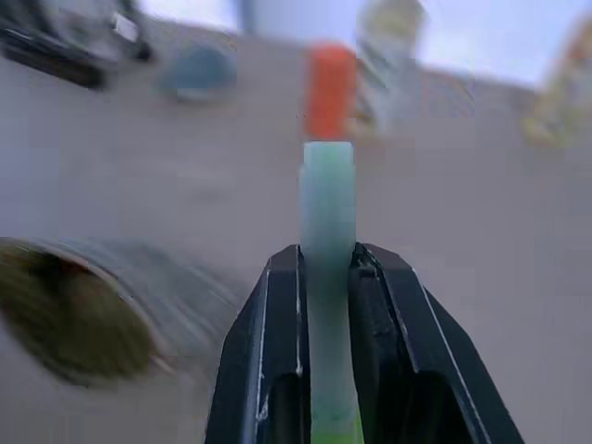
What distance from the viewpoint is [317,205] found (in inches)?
3.60

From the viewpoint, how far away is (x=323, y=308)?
9.2 cm

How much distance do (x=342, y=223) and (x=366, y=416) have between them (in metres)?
0.043

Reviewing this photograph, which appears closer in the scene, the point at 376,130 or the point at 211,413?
the point at 211,413

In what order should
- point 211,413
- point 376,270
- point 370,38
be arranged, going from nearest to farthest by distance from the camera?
point 211,413 < point 376,270 < point 370,38

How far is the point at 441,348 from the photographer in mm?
61

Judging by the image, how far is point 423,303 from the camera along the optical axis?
0.222ft

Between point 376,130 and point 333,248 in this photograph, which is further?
point 376,130

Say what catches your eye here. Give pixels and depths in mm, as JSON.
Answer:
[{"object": "highlighter", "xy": [329, 241], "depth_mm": 90}]

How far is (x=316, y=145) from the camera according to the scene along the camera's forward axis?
9.5 cm

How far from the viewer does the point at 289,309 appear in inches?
2.60

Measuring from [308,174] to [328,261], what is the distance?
2.3 cm

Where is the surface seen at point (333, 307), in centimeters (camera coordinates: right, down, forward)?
(0.9, 2.2, 9.3)

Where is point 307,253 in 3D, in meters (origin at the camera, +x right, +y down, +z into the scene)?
(0.003, 0.008, 0.091)

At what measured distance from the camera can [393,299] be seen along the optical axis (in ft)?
0.222

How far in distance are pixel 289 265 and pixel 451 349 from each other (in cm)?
3.6

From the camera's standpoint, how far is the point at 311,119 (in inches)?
16.12

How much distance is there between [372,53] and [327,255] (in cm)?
34.3
